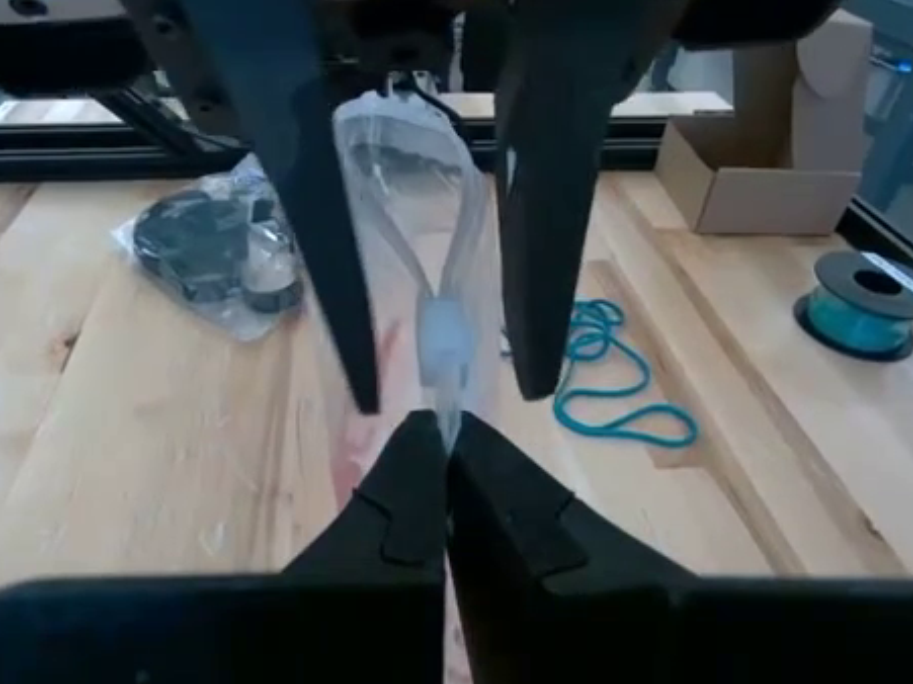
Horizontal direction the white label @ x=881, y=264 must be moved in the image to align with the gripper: left.
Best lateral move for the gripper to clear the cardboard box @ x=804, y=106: left.
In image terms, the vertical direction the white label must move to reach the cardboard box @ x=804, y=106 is up.
